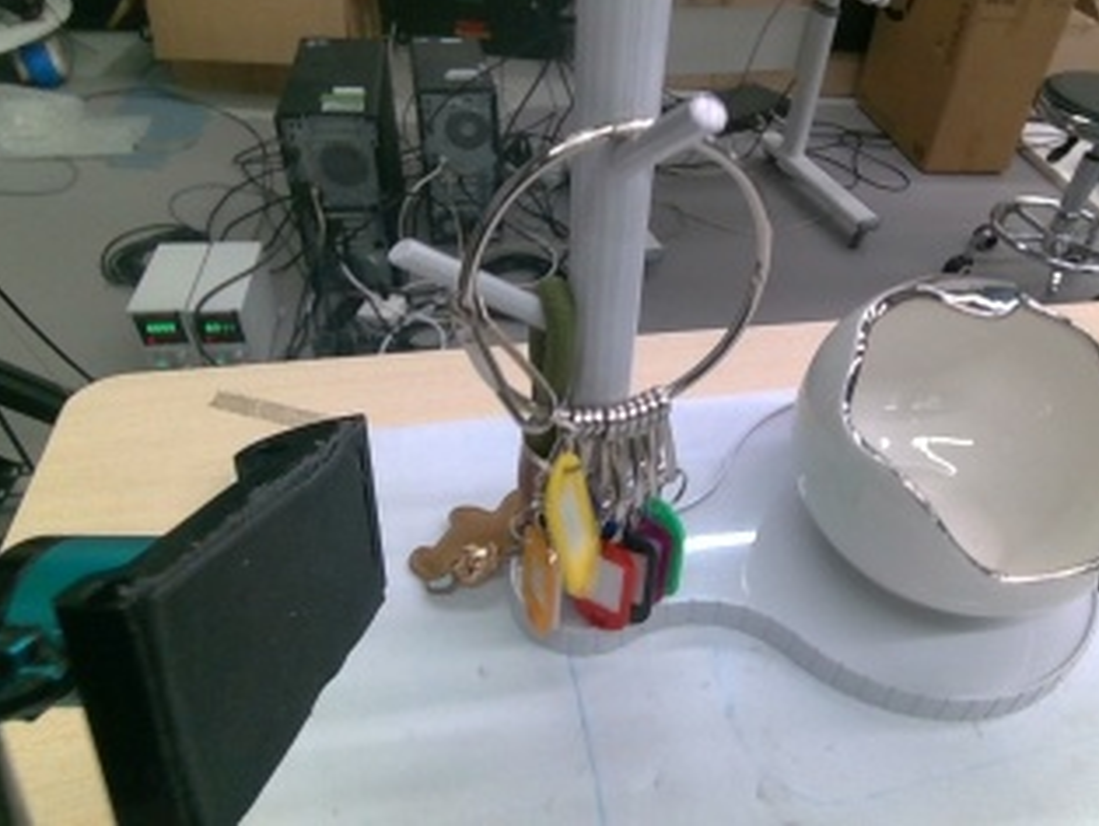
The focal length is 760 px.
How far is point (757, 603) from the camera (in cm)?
29.9
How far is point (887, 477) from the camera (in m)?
0.25
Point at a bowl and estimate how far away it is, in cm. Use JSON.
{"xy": [967, 411], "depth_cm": 33.8}
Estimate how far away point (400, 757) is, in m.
0.25
